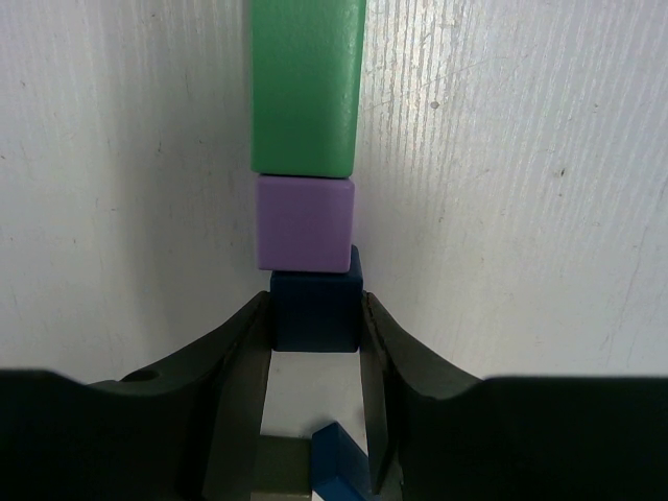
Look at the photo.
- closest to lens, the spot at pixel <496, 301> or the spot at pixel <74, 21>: The spot at pixel <74, 21>.
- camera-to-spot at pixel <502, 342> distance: 6.9 in.
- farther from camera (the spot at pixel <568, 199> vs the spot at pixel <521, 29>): The spot at pixel <568, 199>.
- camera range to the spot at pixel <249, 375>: 4.1 in.
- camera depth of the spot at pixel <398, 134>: 5.6 in.
